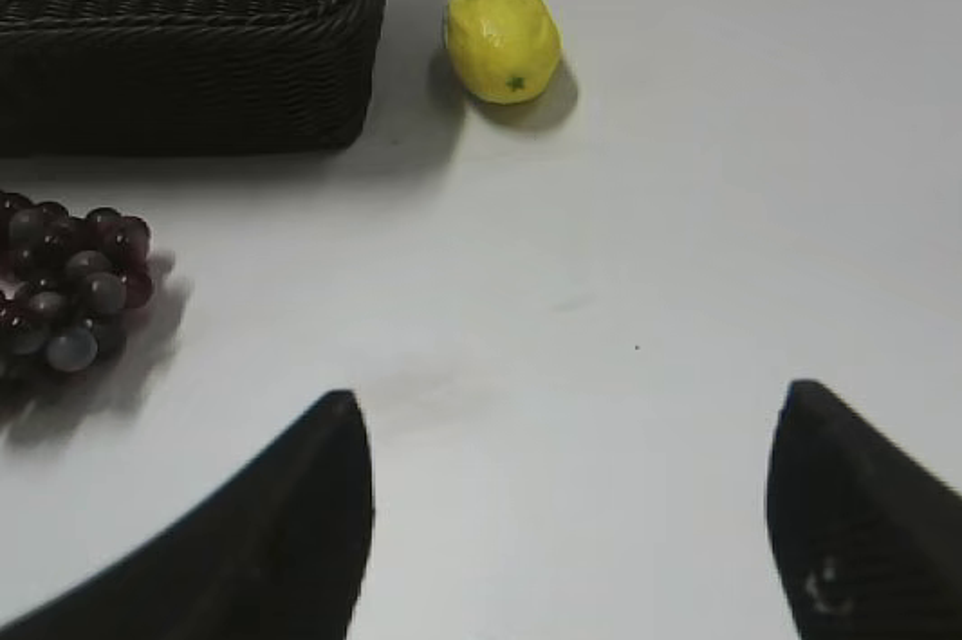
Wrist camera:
What's the camera's distance to the black basket at column 154, row 38?
(A) 620 millimeters (B) 423 millimeters (C) 1332 millimeters (D) 909 millimeters

B

What translation, sideways and vertical only, points the jaws at the black basket at column 154, row 38?
(A) 192 millimeters right; 1 millimeter up (B) 192 millimeters left; 1 millimeter up

B

